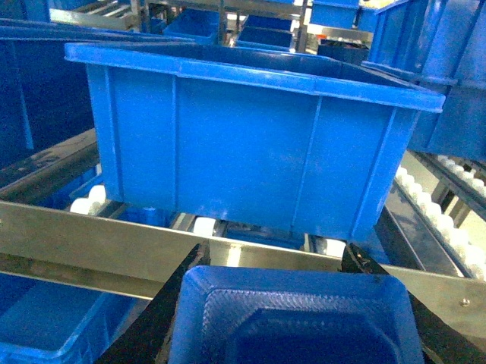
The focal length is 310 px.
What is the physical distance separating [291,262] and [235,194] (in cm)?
9.2

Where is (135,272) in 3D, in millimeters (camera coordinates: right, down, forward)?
(-115, 83, 306)

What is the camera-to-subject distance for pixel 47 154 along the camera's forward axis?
0.416m

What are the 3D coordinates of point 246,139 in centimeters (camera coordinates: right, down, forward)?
(-0.4, -4.8, 29.8)

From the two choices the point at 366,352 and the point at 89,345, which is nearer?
the point at 366,352

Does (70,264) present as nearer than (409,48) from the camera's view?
Yes

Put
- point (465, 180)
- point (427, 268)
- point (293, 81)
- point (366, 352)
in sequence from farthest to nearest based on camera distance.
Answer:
point (465, 180) > point (427, 268) > point (293, 81) > point (366, 352)

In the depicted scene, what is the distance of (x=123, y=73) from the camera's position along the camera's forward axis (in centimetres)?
27.5

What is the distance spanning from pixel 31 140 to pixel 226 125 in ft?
1.044

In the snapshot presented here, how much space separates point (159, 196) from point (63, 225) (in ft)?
0.311

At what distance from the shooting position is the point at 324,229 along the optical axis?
327mm

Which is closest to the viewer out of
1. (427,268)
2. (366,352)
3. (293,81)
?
(366,352)

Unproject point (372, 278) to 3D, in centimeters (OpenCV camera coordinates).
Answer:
(2.7, 2.0, 6.8)

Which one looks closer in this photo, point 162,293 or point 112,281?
point 162,293

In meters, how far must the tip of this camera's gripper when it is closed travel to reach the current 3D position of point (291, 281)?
0.035

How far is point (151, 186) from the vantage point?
0.330 m

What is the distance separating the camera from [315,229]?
0.327 metres

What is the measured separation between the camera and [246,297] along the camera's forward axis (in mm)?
61

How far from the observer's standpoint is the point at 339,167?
29.9 centimetres

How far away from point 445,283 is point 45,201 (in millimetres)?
433

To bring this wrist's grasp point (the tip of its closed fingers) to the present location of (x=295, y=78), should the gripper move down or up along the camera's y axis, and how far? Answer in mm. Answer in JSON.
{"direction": "up", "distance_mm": 114}

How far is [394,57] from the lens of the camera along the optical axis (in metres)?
0.792

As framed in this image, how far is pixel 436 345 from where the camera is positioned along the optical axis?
58 millimetres

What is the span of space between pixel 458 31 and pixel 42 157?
30.71 inches

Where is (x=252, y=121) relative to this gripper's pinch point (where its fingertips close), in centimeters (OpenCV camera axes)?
(-0.6, -8.6, 18.8)

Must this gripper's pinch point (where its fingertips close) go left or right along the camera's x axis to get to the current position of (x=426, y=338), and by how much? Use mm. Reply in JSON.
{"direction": "right", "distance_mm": 26}
